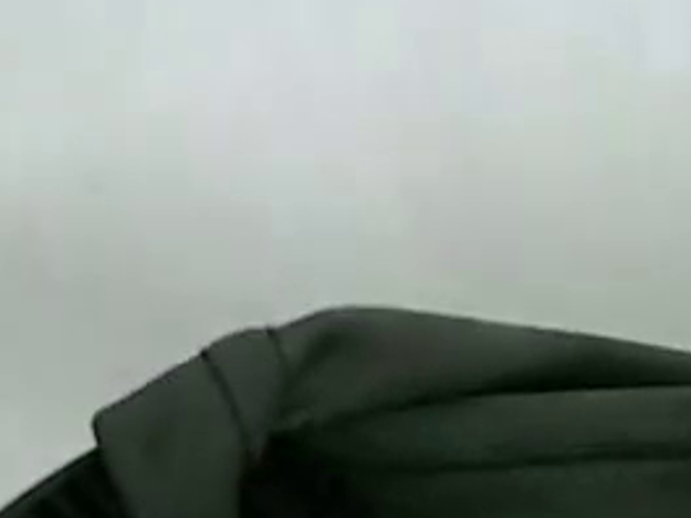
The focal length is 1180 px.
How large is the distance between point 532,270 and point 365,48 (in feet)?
0.222

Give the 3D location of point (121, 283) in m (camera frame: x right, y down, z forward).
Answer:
(-0.057, 0.006, 0.296)

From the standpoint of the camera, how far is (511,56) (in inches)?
10.93

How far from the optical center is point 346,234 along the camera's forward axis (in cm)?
28.2

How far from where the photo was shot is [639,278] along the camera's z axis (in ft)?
0.865

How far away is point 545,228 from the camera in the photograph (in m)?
0.271

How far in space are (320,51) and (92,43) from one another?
0.206ft

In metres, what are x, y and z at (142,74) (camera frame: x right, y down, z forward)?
(-0.052, -0.048, 0.302)

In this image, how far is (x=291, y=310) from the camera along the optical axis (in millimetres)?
284

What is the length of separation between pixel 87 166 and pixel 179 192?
2.7 cm

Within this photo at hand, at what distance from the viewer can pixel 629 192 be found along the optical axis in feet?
0.875

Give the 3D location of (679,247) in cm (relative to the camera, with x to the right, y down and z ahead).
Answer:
(7.2, -0.3, 26.3)

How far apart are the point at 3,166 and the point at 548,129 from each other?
14.1 centimetres

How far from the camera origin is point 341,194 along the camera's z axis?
0.284 metres

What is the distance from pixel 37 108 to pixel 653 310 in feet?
0.536

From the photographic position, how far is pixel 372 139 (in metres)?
0.284

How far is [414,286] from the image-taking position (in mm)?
277
